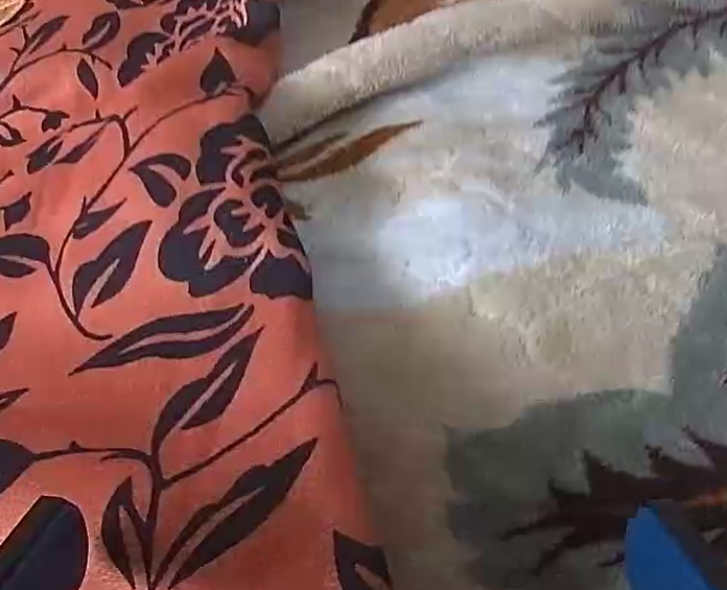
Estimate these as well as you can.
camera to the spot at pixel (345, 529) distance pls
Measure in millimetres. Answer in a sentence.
The spot at pixel (345, 529) has a depth from the camera of 110 millimetres.
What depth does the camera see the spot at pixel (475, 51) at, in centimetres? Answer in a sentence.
The spot at pixel (475, 51) has a depth from the camera of 21.4 centimetres.
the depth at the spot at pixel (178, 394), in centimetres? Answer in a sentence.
The z-distance from the camera to the spot at pixel (178, 394) is 14.0 centimetres.
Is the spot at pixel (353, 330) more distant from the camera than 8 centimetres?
Yes.
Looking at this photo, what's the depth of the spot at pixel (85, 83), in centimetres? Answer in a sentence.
The camera sees the spot at pixel (85, 83) at a depth of 23.2 centimetres.
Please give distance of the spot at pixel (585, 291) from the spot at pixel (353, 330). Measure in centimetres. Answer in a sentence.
The straight-line distance between the spot at pixel (585, 291) and the spot at pixel (353, 330) is 6.2 centimetres.
